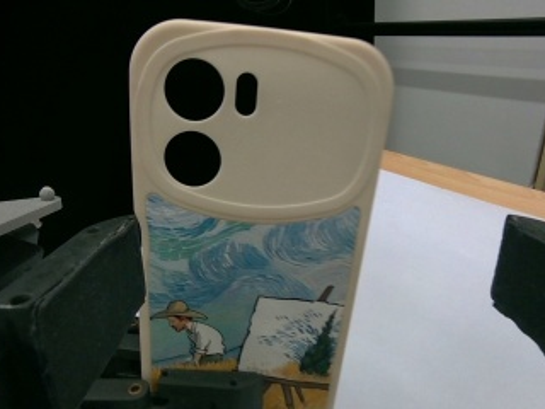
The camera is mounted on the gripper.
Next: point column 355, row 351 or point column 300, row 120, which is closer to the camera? Point column 300, row 120 is nearer the lens.
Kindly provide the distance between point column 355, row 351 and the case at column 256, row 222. 8.3 in
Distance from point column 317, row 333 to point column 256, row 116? Roughly 3.4 in.
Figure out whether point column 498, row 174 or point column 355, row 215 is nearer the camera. That's point column 355, row 215.
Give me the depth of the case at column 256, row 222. About 5.1 in.
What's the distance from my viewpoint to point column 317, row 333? 5.6 in or so.
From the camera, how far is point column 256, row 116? I'd say 4.6 in.
